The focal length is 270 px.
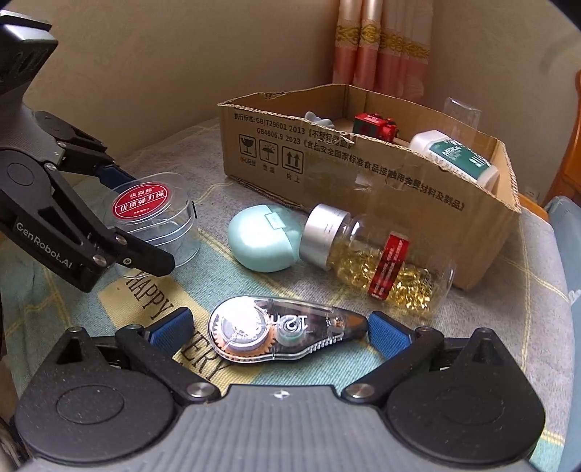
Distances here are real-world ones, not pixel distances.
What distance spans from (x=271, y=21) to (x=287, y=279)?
0.525 metres

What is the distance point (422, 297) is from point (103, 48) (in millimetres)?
421

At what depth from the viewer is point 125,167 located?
0.289m

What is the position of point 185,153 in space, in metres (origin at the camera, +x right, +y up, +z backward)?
(-0.116, 0.117, -0.301)

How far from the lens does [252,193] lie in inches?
9.67

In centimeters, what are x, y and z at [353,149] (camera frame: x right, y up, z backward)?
(4.7, 6.5, -16.2)

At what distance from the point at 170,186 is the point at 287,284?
0.110 meters

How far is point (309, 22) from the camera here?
0.475 metres

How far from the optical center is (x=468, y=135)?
253mm

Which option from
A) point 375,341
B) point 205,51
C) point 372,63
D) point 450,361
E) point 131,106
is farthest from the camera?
point 372,63

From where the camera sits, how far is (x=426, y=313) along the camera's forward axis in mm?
144

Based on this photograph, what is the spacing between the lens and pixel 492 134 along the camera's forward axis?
0.851 metres

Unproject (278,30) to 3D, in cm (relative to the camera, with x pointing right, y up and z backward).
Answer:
(-0.4, 45.4, -42.7)

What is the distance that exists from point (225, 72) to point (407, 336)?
481 millimetres

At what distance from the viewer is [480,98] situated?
800mm

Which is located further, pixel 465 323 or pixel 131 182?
pixel 131 182

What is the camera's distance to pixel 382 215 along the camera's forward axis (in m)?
0.175

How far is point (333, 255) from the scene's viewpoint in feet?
0.506

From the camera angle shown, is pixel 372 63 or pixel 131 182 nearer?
pixel 131 182

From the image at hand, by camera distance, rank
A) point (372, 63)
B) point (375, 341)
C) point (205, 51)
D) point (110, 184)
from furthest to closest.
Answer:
point (372, 63)
point (205, 51)
point (110, 184)
point (375, 341)

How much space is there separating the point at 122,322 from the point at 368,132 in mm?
330

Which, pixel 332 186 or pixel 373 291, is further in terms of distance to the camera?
pixel 332 186

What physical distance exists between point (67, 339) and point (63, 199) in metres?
0.078
